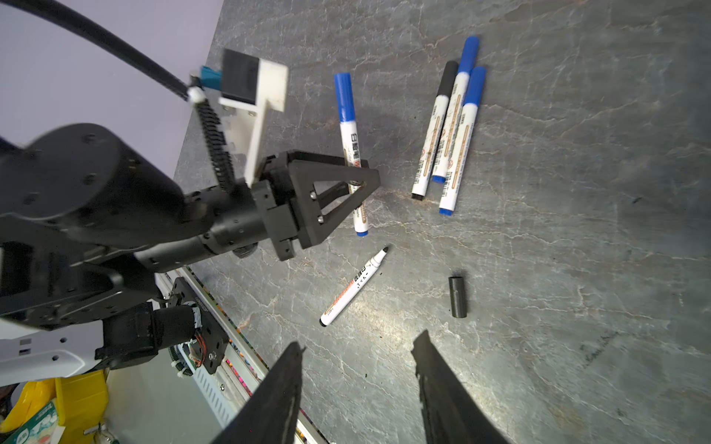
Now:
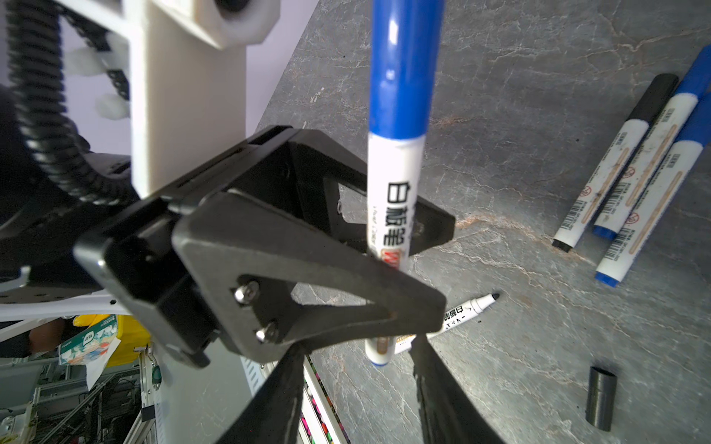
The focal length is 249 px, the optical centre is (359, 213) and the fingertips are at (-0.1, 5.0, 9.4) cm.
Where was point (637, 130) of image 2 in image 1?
[442, 102]
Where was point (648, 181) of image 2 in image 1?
[454, 136]
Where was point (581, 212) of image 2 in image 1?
[422, 168]
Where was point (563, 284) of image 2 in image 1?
[425, 225]
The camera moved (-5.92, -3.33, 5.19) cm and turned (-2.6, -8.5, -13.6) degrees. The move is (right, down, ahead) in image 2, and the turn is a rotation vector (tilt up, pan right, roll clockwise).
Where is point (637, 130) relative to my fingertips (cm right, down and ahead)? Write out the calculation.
Same point in image 1: (442, 102)
Lens distortion: small
With the camera's turn undone = (442, 102) rotated by (2.6, 8.5, 13.6) degrees = (516, 109)
Disparity in x = 516 - 637 = -121 px
Pixels from centre = 516 - 359 = 157 px
Depth = (focal length · move right - pixels from centre · move ahead) / disparity = (249 · (-5.92) - 157 · 5.19) / (-121) = (-1474.08 - 814.83) / (-121) = -2288.91 / (-121) = 18.9 cm
Right of the camera ≈ 21.1 cm
Down from the camera ≈ -5.9 cm
Offset = (right, down, depth) - fingertips = (21.1, -5.9, 18.9) - (-0.1, 5.0, 9.4) = (21.2, -10.9, 9.5) cm
Between the fingers? no
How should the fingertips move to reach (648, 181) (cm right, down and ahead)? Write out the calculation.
Same point in image 1: (454, 136)
Lens distortion: small
With the camera's turn undone = (454, 136) rotated by (2.6, 8.5, 13.6) degrees = (520, 149)
Disparity in x = 520 - 648 = -128 px
Pixels from centre = 520 - 359 = 161 px
Depth = (focal length · move right - pixels from centre · move ahead) / disparity = (249 · (-5.92) - 161 · 5.19) / (-128) = (-1474.08 - 835.59) / (-128) = -2309.67 / (-128) = 18.0 cm
Right of the camera = (x - centre x) · depth / focal length = (648 - 359) · 18.0 / 249 = 20.9 cm
Down from the camera = (y - centre y) · depth / focal length = (181 - 213) · 18.0 / 249 = -2.3 cm
Offset = (right, down, depth) - fingertips = (20.9, -2.3, 18.0) - (-0.1, 5.0, 9.4) = (21.0, -7.3, 8.6) cm
Between the fingers? no
